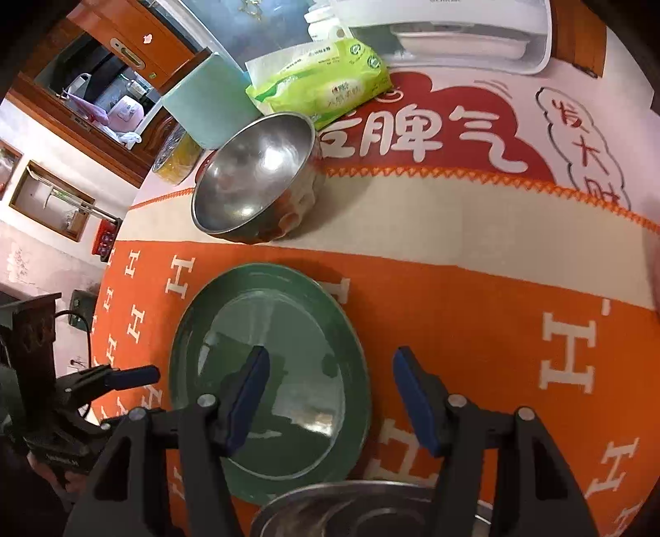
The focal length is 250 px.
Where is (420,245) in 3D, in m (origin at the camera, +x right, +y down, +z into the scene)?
(0.057, -0.025, 0.154)

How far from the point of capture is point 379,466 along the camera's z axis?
4.81 inches

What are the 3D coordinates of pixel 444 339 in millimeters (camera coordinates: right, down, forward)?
(65, 32, 132)

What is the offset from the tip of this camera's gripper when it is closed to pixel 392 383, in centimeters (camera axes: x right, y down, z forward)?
(3.5, 2.1, 0.7)

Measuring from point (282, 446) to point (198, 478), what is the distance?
118mm

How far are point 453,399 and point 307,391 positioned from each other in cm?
9.6

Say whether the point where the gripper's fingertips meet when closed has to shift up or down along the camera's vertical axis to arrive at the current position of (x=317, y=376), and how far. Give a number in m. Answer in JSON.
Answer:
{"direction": "down", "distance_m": 0.019}

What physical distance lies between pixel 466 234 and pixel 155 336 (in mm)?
319

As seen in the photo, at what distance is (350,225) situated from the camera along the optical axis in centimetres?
17.8

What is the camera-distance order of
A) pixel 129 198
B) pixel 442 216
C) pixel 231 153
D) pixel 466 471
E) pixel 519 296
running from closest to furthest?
pixel 466 471 → pixel 519 296 → pixel 442 216 → pixel 231 153 → pixel 129 198

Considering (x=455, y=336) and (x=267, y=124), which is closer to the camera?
(x=455, y=336)

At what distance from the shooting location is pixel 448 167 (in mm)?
161

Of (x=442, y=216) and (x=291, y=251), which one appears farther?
(x=291, y=251)

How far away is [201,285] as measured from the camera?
0.22 meters

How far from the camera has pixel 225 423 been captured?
0.222 ft

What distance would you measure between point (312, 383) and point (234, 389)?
71 millimetres

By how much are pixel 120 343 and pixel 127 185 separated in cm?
119.4

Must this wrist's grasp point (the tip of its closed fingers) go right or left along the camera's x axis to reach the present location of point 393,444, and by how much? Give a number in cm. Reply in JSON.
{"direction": "right", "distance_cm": 3.6}

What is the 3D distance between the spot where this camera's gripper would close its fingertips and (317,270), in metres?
0.07

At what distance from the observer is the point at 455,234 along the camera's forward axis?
0.480 feet

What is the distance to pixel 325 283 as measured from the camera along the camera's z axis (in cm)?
17.2

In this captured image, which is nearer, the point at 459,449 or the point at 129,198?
the point at 459,449

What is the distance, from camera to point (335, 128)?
21.9 cm

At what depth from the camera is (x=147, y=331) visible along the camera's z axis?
24.7 centimetres

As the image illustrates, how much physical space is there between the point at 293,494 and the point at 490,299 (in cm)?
15.0

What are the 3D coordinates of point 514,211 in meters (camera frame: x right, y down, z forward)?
(0.124, -0.049, 0.133)

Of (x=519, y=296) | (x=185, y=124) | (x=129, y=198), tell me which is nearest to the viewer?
(x=519, y=296)
